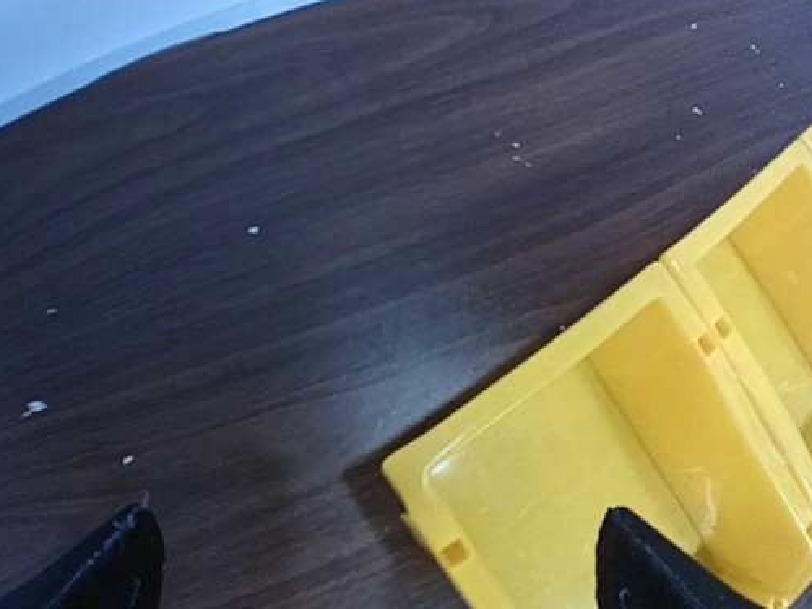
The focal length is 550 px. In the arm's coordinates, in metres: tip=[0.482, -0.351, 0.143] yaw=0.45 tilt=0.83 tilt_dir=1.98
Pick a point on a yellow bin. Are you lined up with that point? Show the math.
Yellow bin: pixel (630, 414)
Where the gripper would land if lowered vertically: (364, 510)
Gap right in the picture: about 0.120 m
Gap up in the picture: about 0.037 m
Picture right, in the arm's axes = (cos(yaw), sin(yaw)) = (cos(0.45), sin(0.45)) = (0.900, 0.435)
Picture up, in the arm's axes = (-sin(yaw), cos(yaw)) = (-0.435, 0.900)
Move = gap right * picture right + gap up * picture up = 0.120 * (0.900, 0.435) + 0.037 * (-0.435, 0.900) = (0.092, 0.085) m
Target = tip + move = (0.482, -0.351) + (0.092, 0.085) = (0.574, -0.266) m
Distance to move = sqrt(0.092^2 + 0.085^2) = 0.125 m
Lined up (within 0.02 m)? 0.125 >= 0.02, so no
